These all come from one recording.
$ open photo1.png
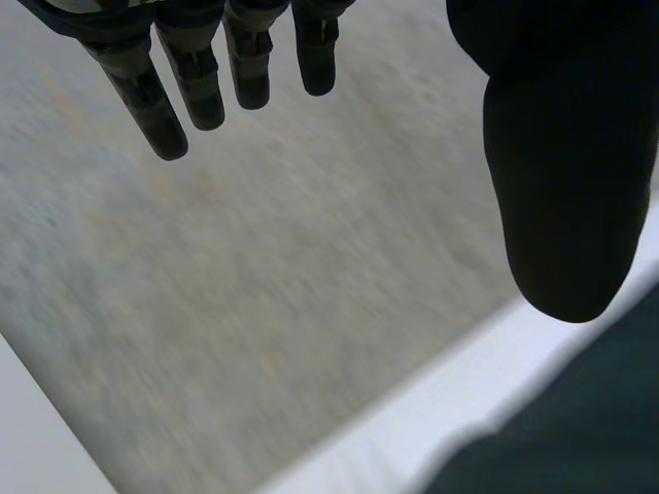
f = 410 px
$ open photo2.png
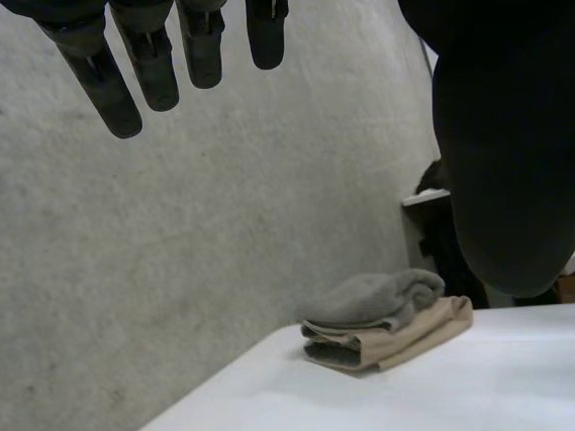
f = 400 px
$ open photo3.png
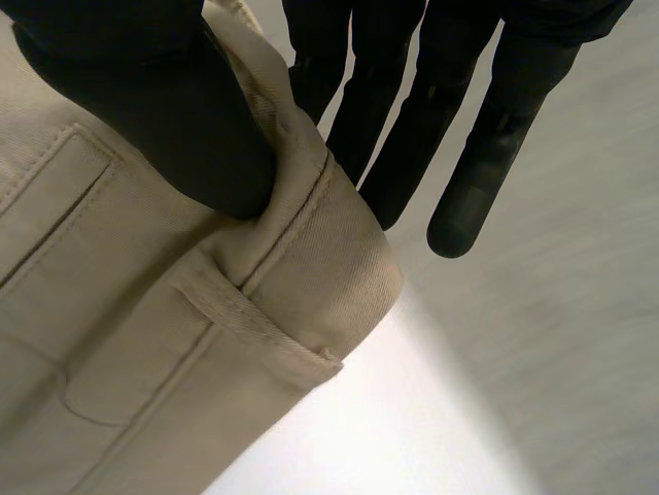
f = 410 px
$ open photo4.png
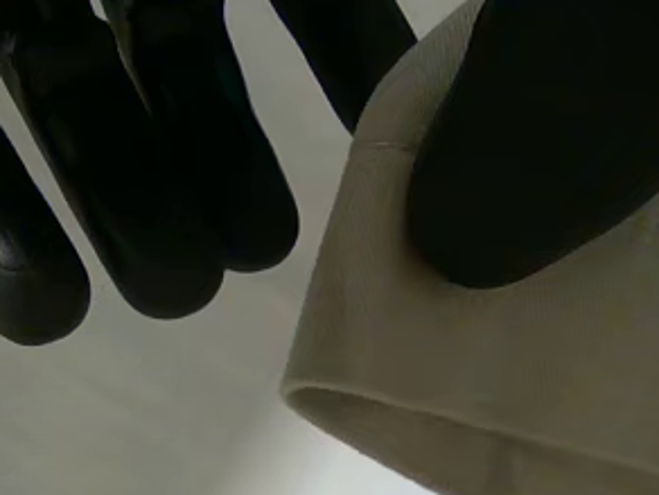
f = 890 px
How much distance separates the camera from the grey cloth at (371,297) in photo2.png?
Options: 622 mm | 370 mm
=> 622 mm
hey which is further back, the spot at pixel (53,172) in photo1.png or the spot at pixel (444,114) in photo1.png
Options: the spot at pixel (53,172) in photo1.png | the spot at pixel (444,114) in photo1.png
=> the spot at pixel (444,114) in photo1.png
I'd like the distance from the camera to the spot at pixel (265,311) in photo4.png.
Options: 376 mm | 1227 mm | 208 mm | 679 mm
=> 679 mm
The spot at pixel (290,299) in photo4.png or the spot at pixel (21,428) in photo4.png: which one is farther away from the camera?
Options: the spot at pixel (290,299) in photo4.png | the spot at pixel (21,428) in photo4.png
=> the spot at pixel (290,299) in photo4.png
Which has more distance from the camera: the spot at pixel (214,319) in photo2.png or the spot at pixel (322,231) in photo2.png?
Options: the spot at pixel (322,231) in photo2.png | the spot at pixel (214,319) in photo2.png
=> the spot at pixel (322,231) in photo2.png
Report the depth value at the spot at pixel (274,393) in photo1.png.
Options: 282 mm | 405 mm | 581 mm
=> 581 mm
